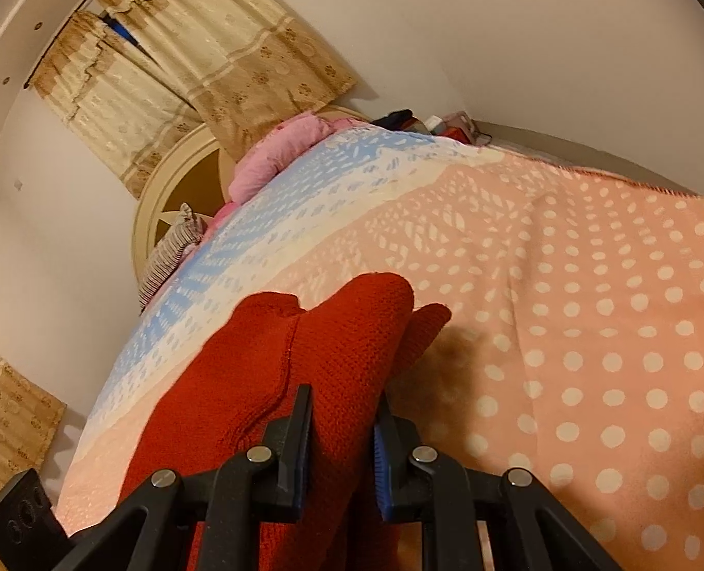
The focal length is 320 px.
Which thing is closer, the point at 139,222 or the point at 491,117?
the point at 491,117

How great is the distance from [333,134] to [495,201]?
3.677ft

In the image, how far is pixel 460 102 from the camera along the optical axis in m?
1.660

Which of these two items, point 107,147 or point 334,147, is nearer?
point 334,147

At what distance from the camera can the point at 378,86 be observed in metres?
1.592

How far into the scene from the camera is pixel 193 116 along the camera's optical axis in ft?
5.010

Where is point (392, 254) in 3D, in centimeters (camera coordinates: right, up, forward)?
(3.7, 2.8, 28.8)

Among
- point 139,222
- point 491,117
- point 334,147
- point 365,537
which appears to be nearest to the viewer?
point 365,537

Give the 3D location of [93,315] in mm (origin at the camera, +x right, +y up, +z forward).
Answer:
(-2091, -189, 1959)

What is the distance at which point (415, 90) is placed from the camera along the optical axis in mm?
1615

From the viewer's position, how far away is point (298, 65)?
1.427 metres

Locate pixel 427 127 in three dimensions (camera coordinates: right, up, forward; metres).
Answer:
(0.421, 0.880, 1.576)

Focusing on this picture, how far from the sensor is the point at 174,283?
124.2cm

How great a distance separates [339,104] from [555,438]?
6.227ft

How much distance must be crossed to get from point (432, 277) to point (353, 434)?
0.162m

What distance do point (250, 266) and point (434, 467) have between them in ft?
1.681

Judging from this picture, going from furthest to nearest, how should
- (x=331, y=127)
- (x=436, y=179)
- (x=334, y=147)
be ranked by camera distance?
(x=331, y=127) → (x=334, y=147) → (x=436, y=179)

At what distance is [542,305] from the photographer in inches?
5.94

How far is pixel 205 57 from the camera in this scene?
1.306m

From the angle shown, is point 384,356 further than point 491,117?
No

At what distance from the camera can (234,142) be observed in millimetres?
1588

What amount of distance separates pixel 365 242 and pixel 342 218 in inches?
4.26
